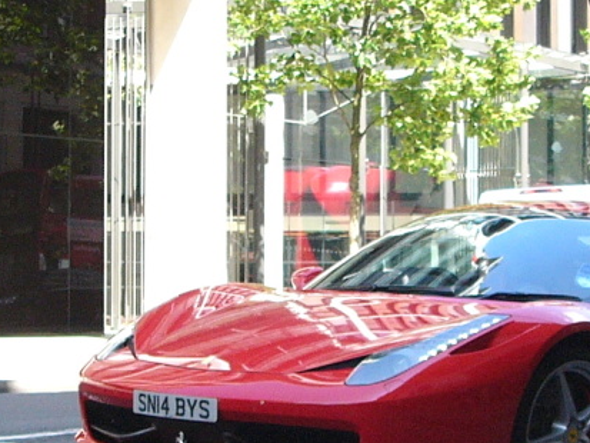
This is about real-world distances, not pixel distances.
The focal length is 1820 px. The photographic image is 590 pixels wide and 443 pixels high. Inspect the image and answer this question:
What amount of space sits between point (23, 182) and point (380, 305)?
18.7 metres

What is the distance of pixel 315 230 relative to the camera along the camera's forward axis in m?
33.4

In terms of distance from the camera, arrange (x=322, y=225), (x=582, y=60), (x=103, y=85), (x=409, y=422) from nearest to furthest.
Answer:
(x=409, y=422)
(x=103, y=85)
(x=322, y=225)
(x=582, y=60)

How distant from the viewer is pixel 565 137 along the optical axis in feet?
140

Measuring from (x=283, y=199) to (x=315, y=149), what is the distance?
141cm

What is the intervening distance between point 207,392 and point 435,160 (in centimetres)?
2071

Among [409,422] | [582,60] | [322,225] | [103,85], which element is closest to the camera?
[409,422]

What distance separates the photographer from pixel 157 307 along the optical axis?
7.72 metres

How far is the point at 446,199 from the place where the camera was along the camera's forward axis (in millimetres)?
37273

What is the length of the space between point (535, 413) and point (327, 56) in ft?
68.9

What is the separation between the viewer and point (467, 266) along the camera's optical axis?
298 inches

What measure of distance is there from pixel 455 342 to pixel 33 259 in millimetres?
19449

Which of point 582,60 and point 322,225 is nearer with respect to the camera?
point 322,225

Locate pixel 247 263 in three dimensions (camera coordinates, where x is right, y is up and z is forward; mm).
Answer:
(-739, -666, 28738)

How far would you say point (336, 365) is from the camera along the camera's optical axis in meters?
6.50

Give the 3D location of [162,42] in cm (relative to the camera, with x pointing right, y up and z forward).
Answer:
(-181, 245, 2507)

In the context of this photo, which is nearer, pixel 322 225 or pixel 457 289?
pixel 457 289

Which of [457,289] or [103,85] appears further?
[103,85]

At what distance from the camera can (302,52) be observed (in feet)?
93.0

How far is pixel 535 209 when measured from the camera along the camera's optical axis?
8.11m

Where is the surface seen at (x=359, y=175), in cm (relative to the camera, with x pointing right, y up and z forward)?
(94, 67, 2648)

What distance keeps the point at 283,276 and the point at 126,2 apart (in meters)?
8.27

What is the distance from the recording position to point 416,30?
2577 centimetres
